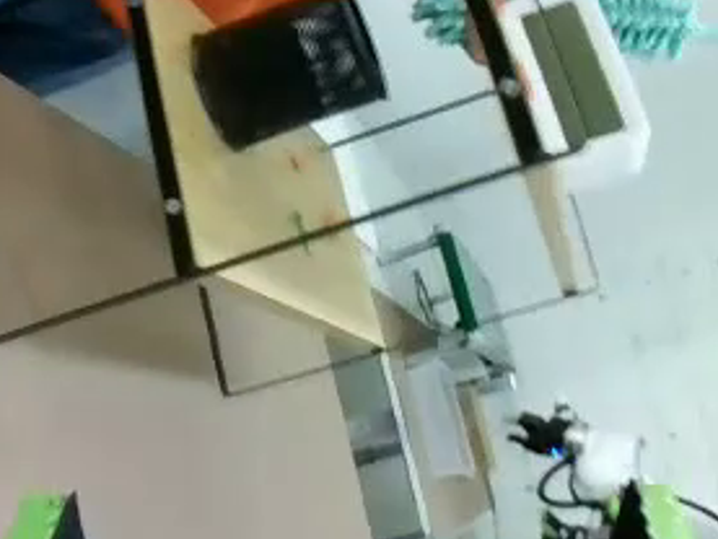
nearer item, the point at [625, 218] vs the point at [120, 496] = The point at [120, 496].
greater camera distance (the point at [276, 527], the point at [40, 143]) = The point at [276, 527].
the point at [618, 358] camera distance = 407.7 cm.
viewer distance to the point at [250, 218] = 58.7 cm.
the point at [195, 40] camera depth = 59.7 cm.
